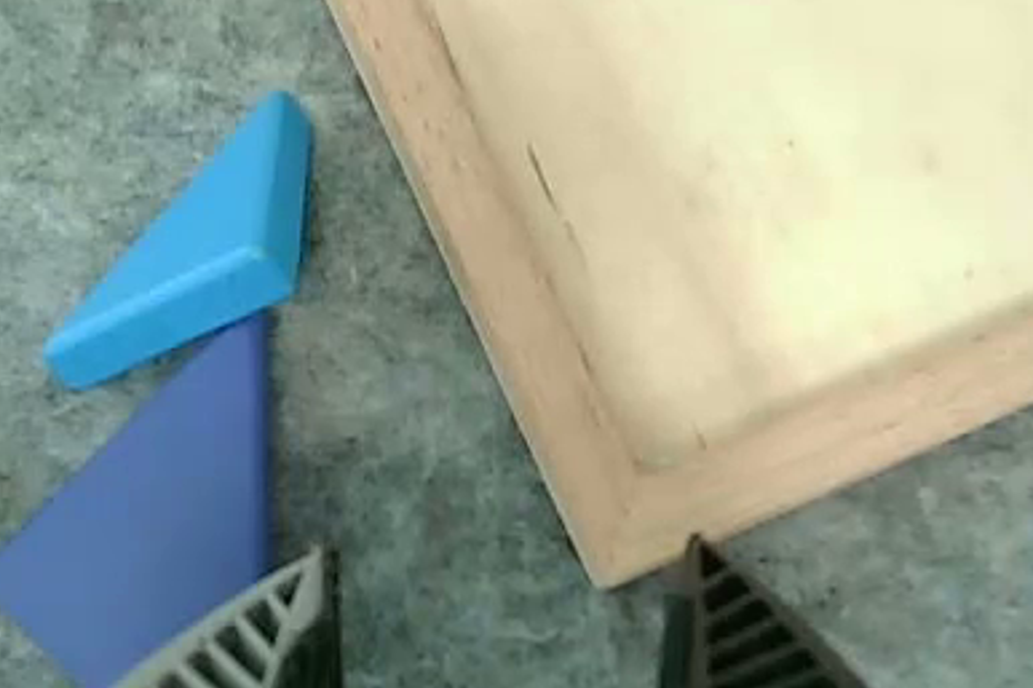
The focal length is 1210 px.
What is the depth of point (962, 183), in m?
0.177
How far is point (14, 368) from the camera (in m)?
0.160
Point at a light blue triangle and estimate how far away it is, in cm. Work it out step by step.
Pixel: (191, 271)
Endpoints: (115, 377), (313, 154)
Size in the image = sqrt((313 - 115)**2 + (377 - 154)**2) = 298 px
Physical size ~ 3.9 cm
Depth = focal length * physical size / size in the image = 1210 * 3.9 / 298 = 15.8 cm
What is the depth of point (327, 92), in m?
0.170
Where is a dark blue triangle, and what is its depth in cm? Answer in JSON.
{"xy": [151, 518], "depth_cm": 14.6}
